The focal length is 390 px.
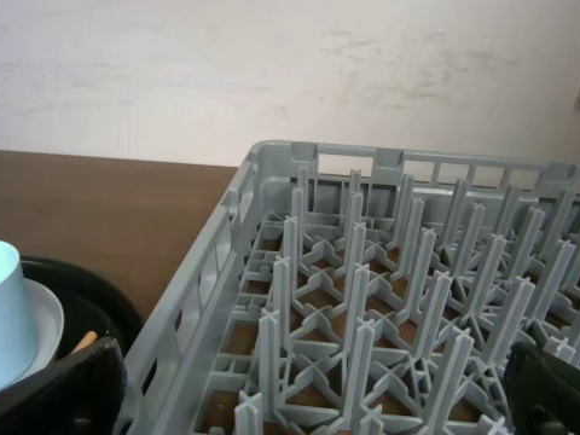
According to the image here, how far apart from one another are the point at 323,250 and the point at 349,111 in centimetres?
25.8

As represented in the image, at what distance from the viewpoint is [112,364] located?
92mm

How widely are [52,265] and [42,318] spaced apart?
0.231 ft

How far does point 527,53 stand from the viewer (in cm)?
50.4

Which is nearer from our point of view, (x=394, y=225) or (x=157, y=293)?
(x=157, y=293)

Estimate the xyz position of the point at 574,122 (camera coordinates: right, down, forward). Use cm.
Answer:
(41.1, -13.7, 54.0)

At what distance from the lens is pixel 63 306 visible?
351 mm

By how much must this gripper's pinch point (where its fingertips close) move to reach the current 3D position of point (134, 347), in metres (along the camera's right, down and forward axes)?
(-0.078, 0.027, 0.095)

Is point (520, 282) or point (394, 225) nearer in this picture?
point (520, 282)

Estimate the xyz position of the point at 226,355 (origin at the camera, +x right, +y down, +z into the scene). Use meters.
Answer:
(-0.046, 0.101, 0.288)

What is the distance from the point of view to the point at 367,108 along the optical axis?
0.567m

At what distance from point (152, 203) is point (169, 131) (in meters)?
0.152

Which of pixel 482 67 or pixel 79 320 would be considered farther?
pixel 482 67

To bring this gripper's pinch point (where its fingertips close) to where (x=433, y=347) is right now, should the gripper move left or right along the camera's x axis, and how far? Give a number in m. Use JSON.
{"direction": "right", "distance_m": 0.103}

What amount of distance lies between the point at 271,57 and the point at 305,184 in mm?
223

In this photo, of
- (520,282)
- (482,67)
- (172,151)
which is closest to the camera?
(520,282)

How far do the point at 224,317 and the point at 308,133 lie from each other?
365 millimetres

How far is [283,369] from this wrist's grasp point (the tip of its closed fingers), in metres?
0.201

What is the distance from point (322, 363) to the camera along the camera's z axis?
281mm

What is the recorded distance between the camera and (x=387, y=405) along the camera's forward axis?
0.854ft

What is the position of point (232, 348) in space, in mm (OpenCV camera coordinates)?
(-44, 102, 309)

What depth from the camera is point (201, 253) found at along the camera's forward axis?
0.841 ft

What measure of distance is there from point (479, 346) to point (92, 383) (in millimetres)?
294

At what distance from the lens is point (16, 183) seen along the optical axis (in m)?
0.568

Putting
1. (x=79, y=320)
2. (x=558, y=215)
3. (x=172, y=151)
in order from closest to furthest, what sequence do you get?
(x=79, y=320), (x=558, y=215), (x=172, y=151)

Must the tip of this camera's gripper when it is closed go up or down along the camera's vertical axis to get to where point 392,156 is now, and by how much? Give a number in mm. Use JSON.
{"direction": "up", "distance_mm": 103}

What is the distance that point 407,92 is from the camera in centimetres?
54.9
